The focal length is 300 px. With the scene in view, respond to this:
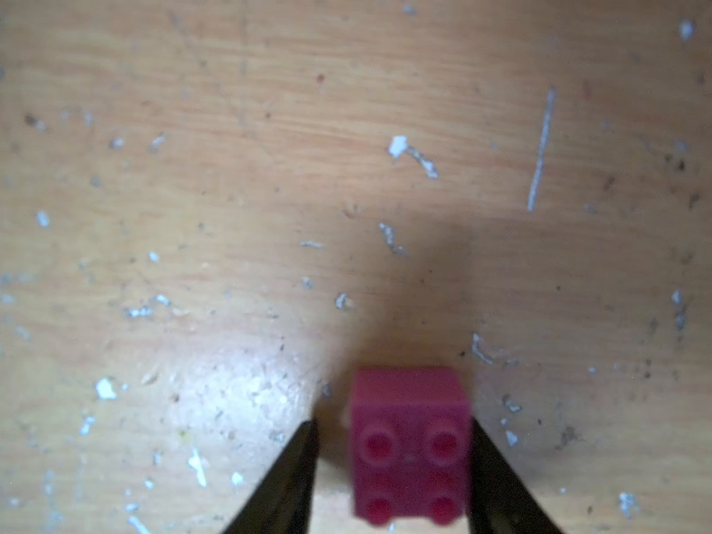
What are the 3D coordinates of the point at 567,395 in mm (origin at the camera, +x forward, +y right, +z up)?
(92, 69, -39)

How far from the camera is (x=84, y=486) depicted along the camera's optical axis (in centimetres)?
10.7

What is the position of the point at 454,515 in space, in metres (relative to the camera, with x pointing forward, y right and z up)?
(0.077, 0.026, -0.061)

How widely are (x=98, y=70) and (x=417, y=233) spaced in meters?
0.101

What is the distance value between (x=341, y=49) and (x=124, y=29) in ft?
0.199

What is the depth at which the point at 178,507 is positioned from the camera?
105mm

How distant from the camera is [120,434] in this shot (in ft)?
0.340

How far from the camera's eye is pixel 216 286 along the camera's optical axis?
95mm

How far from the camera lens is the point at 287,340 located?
0.315ft

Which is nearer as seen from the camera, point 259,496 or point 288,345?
point 259,496

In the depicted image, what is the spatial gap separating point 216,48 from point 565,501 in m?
0.172

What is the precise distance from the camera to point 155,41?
0.088 meters

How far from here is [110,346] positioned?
100 mm

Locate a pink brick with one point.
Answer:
(407,443)

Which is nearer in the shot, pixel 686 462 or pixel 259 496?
pixel 259 496

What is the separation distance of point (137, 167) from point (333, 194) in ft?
0.190

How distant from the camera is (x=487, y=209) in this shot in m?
0.087

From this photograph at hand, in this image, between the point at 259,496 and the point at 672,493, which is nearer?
the point at 259,496
